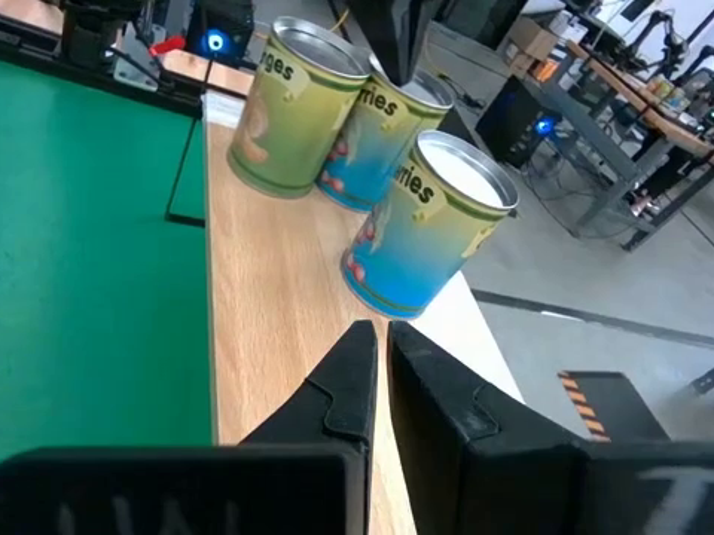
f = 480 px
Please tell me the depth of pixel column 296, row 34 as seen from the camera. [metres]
Depth: 0.30 metres.
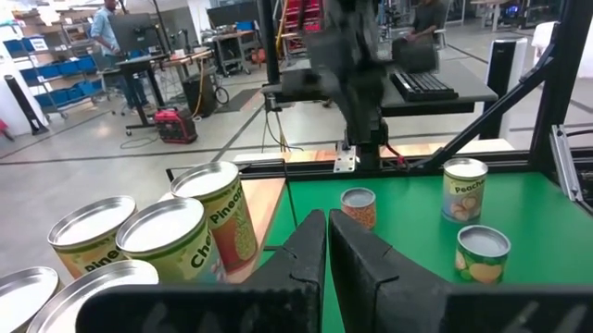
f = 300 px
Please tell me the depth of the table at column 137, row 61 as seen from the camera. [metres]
Depth: 3.73 metres.
